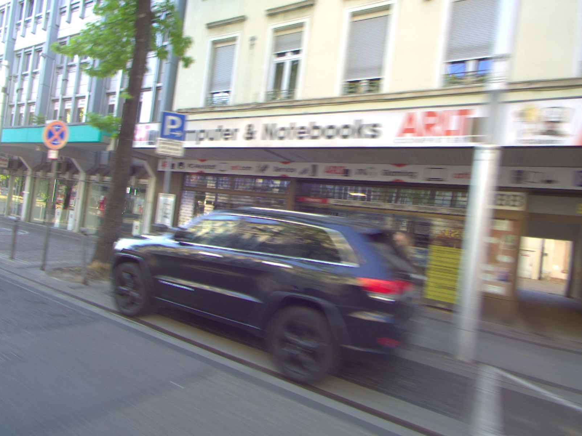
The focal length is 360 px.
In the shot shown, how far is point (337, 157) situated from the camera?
8887 millimetres

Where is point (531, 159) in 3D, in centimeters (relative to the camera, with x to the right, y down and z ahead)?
(463, -108, 702)

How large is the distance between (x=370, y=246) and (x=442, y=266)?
232 inches

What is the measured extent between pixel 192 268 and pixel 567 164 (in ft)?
23.8

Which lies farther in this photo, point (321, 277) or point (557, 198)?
point (557, 198)

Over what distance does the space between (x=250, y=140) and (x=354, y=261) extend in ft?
19.5

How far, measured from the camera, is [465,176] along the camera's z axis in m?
8.09

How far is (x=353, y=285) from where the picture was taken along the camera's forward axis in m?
3.52

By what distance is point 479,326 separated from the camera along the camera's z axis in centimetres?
713

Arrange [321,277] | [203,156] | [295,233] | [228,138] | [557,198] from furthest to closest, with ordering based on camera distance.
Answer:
[203,156] > [228,138] > [557,198] > [295,233] > [321,277]

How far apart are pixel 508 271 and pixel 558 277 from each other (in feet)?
79.8

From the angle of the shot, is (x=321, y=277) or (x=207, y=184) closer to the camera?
(x=321, y=277)

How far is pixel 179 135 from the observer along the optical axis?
318 inches

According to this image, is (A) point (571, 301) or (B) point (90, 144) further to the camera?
(A) point (571, 301)

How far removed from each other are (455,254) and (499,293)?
1.28 meters

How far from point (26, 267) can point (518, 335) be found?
396 inches

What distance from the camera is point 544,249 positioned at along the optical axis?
26.8m

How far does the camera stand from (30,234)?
13464mm

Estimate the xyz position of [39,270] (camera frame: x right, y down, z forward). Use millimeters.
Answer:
(-5267, 1062, 7398)

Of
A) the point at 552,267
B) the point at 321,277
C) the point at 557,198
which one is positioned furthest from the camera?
the point at 552,267

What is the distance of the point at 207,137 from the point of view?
31.6ft

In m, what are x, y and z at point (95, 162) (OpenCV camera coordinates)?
(-8.80, -2.37, 16.07)

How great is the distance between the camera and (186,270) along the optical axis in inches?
181
